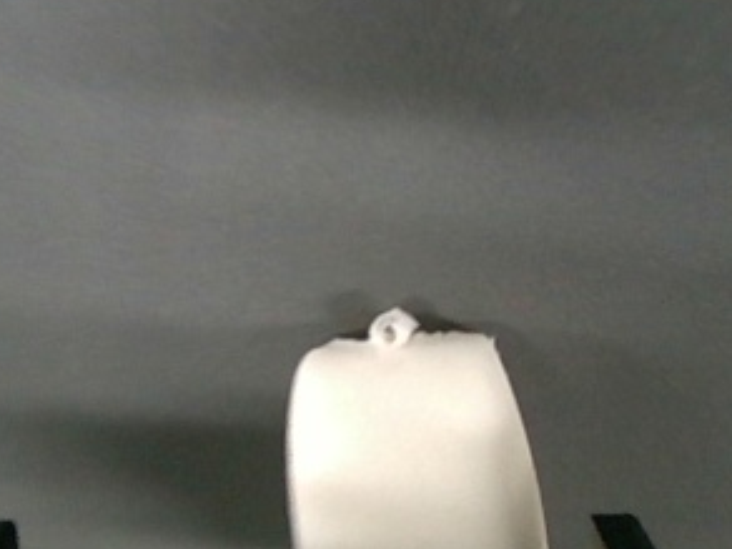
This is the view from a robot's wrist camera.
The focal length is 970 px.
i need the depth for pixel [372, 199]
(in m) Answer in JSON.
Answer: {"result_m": 0.155}
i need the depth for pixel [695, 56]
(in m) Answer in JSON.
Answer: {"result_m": 0.142}
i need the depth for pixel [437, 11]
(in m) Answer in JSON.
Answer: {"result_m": 0.140}
